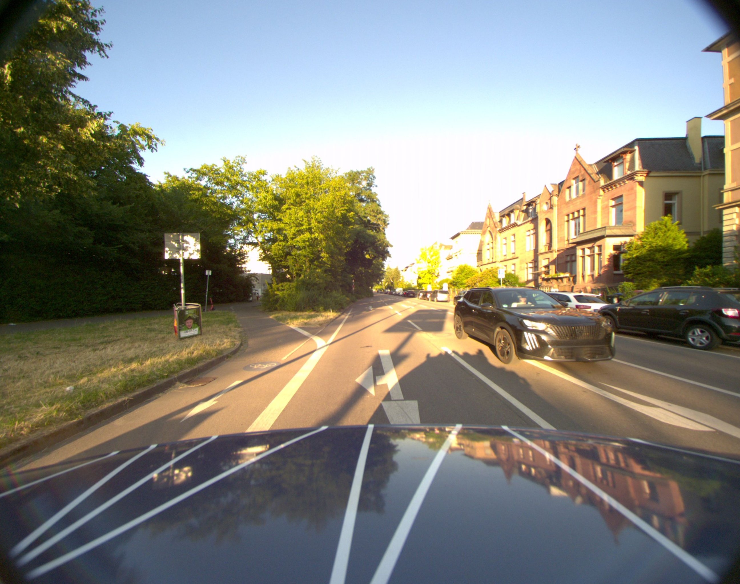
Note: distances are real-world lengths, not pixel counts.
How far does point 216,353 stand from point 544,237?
33894mm

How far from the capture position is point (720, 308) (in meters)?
6.22

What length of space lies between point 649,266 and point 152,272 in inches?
1322

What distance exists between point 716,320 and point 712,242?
1733 centimetres

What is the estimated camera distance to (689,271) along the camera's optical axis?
1623 cm

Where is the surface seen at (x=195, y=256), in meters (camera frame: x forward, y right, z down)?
(7.73, -5.24, -1.15)

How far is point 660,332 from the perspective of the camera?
7.36 m

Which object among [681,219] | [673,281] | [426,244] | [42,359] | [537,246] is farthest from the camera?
[426,244]

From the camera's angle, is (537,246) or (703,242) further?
(537,246)

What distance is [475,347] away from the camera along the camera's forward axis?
7.23m

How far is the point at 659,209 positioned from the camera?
19.6 m

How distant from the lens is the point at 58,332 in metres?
9.62

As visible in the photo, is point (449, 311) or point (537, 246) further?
point (537, 246)

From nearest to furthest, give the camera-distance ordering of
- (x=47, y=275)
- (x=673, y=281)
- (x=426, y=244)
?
(x=47, y=275) < (x=673, y=281) < (x=426, y=244)

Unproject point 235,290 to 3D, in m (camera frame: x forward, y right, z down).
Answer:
(32.20, -16.91, -0.59)

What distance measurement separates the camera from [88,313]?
1489 cm

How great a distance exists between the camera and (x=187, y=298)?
2235 cm

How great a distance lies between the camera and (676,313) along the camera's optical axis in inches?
276

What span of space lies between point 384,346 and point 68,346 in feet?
28.9

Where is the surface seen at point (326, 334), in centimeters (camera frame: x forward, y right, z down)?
(1036, -180, 156)

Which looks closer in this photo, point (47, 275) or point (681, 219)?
point (47, 275)

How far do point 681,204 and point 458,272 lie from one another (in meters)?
24.3

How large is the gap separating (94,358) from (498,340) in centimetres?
915
